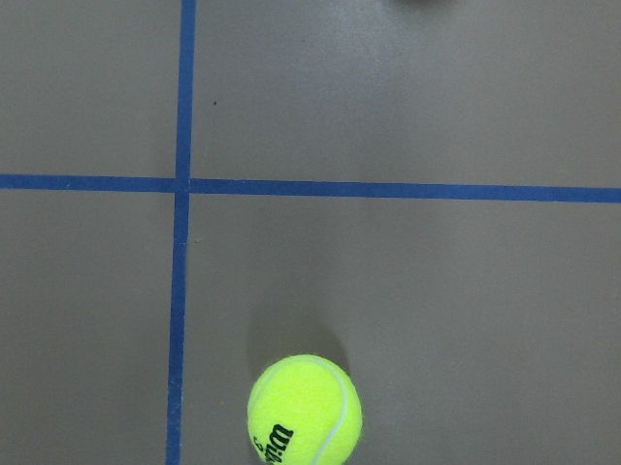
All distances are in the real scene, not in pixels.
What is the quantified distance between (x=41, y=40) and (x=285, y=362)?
0.277 metres

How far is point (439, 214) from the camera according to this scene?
12.03 inches

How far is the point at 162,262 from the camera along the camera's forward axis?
0.308m

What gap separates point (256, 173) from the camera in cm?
30.7

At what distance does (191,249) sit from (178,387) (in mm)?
95

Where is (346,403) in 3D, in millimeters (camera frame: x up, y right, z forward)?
(-98, 20, 253)

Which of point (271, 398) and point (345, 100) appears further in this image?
point (345, 100)

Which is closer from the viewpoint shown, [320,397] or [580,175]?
[320,397]

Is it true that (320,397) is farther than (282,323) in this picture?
No

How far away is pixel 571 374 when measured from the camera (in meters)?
0.304

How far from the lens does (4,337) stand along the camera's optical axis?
30.9cm

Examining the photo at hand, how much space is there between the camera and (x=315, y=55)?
30.7 cm

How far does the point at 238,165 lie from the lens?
307 mm

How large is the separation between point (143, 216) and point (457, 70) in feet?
0.780

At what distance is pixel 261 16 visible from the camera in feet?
1.009

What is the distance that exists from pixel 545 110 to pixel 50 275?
35.8 centimetres

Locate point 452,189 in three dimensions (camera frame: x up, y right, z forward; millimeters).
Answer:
(28, 97, 306)

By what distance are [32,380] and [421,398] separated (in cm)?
26.8

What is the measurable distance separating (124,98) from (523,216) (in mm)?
285

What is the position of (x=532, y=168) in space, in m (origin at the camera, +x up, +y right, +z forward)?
(0.043, 0.151, 0.305)

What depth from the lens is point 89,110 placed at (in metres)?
0.309
